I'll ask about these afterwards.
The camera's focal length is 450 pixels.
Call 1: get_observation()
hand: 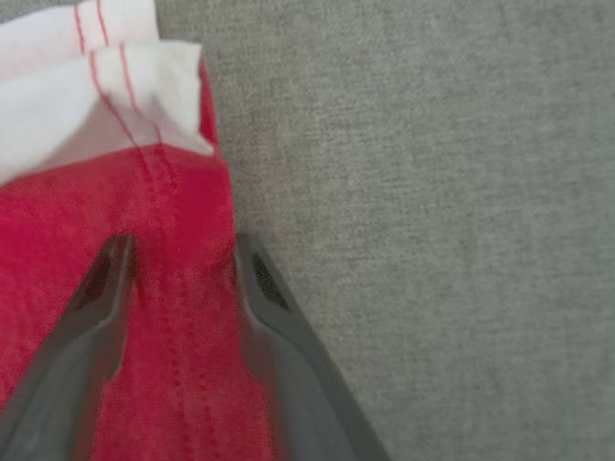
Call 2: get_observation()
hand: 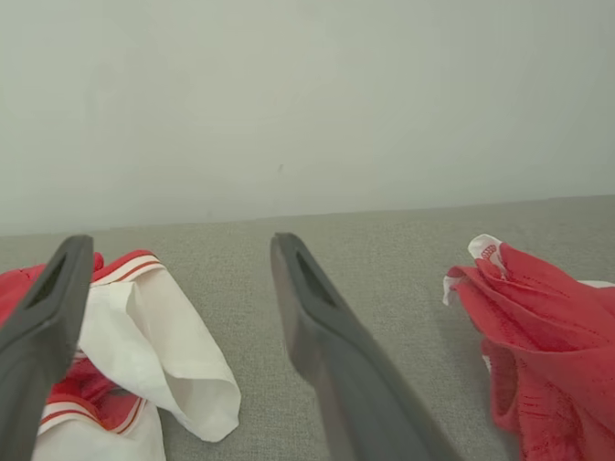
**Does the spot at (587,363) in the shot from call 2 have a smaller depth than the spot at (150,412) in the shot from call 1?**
no

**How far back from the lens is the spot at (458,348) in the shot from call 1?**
10.3 cm

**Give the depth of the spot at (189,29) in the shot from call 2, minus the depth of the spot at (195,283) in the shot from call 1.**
43.5 cm

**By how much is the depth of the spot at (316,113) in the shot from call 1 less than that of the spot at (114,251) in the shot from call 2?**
34.0 cm

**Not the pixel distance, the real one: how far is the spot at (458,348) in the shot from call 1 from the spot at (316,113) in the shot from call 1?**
5.6 cm

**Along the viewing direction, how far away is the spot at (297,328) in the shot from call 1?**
7.5 cm

